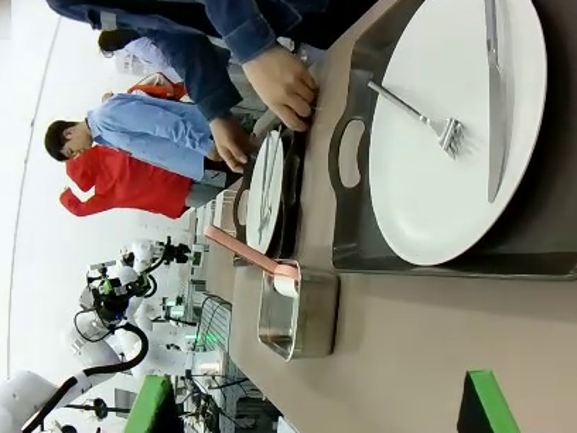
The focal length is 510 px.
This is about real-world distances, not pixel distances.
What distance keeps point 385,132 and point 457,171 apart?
134mm

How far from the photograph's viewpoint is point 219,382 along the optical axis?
2095mm

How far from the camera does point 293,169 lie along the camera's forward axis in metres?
0.872

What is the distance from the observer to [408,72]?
49.5 centimetres

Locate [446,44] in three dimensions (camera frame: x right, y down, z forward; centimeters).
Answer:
(14.1, -15.9, 43.9)

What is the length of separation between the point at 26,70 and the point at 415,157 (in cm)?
481.4

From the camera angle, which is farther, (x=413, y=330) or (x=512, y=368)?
(x=413, y=330)

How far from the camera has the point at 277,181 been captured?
0.910 metres

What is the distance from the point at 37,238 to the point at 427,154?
15.228 ft

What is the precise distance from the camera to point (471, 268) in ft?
1.176

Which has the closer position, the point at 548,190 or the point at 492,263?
the point at 548,190

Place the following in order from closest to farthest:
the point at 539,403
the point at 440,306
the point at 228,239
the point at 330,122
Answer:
the point at 539,403 < the point at 440,306 < the point at 228,239 < the point at 330,122

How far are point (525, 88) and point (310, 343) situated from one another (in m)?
0.400

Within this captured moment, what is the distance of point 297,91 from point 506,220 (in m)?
0.527

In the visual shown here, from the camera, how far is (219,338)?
7.959ft

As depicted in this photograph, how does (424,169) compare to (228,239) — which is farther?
(228,239)

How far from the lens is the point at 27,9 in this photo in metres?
4.260

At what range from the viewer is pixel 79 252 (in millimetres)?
4522

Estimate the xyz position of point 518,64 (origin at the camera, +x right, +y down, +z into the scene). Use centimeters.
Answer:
(16.1, -11.1, 33.1)

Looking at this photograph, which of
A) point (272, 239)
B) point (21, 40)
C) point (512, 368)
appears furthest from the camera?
point (21, 40)

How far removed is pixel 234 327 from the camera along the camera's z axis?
1210 millimetres

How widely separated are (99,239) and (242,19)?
421.2cm

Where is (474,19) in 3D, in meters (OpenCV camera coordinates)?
(0.156, -0.172, 0.400)
